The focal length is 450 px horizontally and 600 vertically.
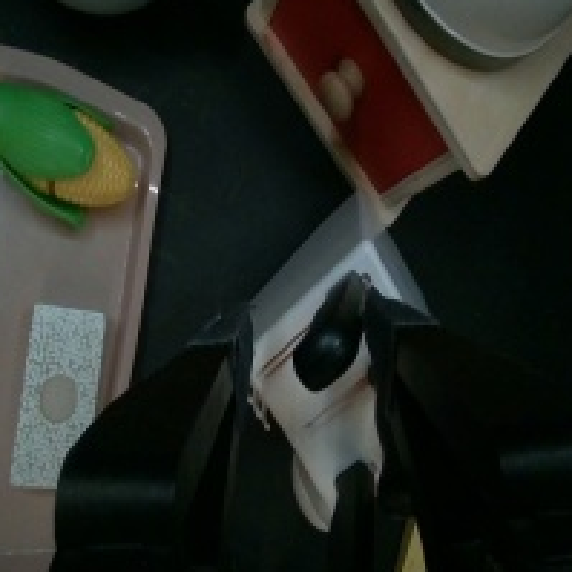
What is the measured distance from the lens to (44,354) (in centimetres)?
24.3

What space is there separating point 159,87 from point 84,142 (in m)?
0.07

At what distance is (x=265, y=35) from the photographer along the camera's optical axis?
31.0 centimetres

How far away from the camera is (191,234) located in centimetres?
29.5

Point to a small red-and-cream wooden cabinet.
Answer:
(395, 58)

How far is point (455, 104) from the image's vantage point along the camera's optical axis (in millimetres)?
226

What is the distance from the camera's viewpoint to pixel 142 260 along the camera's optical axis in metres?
0.28

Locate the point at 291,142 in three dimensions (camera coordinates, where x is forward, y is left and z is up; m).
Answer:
(0.318, -0.004, 0.076)

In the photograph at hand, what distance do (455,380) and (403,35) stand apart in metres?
0.17

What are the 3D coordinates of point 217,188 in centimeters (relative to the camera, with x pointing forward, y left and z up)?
(30.1, 4.6, 4.9)

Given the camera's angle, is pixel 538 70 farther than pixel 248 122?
No

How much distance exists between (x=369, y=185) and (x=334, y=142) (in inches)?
1.33

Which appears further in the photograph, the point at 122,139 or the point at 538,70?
the point at 122,139

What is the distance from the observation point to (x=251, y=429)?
0.30 m

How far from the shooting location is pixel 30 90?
24.0cm

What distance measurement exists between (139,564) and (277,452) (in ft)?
0.77

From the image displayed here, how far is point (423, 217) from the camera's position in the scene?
1.122 feet

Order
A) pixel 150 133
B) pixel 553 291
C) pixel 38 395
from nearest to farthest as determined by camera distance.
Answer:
pixel 38 395
pixel 150 133
pixel 553 291
